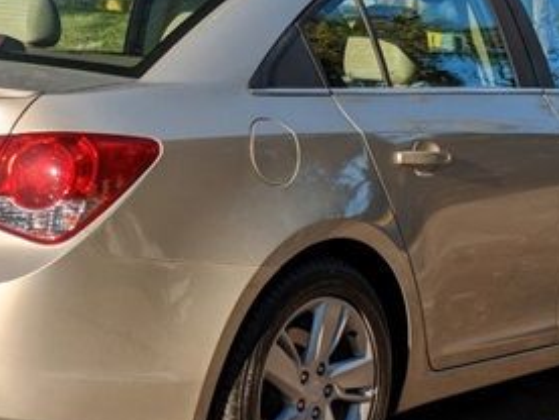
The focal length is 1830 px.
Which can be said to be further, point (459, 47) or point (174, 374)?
point (459, 47)

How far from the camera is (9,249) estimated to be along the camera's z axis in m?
4.36

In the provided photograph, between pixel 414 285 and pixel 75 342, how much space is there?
3.92 feet

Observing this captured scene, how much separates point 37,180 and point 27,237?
137mm

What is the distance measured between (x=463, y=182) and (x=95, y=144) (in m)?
1.35

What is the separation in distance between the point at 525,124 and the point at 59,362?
1.88m

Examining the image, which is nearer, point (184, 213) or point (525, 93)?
point (184, 213)

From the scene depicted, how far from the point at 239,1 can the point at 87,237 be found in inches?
38.7

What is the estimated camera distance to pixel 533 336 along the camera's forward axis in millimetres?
5718

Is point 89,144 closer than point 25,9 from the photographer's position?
Yes

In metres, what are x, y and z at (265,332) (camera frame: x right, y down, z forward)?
(-0.04, 0.32, 4.76)

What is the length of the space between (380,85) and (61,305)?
1.35 m

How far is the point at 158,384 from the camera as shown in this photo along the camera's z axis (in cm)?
451

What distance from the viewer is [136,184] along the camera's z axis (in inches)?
174

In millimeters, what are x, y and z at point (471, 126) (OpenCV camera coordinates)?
(564, -247, 5412)

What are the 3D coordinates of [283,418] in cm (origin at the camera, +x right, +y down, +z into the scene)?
(1, 56, 494)

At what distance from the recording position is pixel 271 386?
16.1 ft

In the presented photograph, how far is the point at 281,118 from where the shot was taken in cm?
484

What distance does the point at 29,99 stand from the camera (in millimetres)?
4408

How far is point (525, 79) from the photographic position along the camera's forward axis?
18.9ft

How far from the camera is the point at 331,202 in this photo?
4.86m
